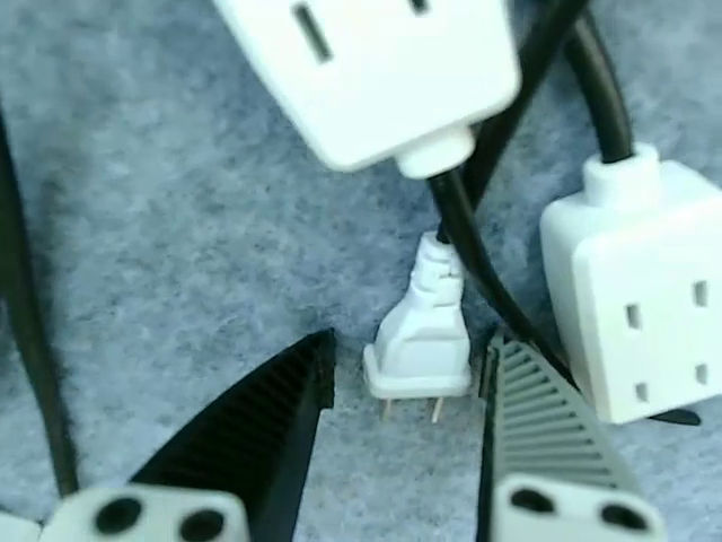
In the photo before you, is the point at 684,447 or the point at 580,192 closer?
the point at 580,192

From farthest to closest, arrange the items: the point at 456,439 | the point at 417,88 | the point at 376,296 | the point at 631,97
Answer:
the point at 456,439
the point at 376,296
the point at 631,97
the point at 417,88

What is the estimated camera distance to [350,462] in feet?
0.488

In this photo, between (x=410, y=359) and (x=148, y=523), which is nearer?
(x=148, y=523)

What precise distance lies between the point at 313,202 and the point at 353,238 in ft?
0.037

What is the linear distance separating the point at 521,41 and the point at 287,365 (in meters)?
0.074

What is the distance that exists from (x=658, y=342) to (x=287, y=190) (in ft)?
0.247

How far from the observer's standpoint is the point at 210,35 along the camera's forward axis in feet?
0.250

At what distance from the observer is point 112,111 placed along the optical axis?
0.082m

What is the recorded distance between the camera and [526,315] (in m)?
0.118

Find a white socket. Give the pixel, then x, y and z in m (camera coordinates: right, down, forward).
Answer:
(639,294), at (0.049, 0.004, 0.091)

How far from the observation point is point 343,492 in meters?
0.158

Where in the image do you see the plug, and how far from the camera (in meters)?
(420, 339), 0.109 meters

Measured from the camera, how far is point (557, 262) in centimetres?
9.8

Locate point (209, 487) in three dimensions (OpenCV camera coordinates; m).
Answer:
(-0.024, 0.034, 0.081)

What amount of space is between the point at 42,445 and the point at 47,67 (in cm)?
9.8

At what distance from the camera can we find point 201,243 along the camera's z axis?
3.87 inches

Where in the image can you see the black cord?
(474, 250)

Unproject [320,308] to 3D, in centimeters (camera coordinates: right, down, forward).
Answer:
(-0.9, 0.8, 11.1)

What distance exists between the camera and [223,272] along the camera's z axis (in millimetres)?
103
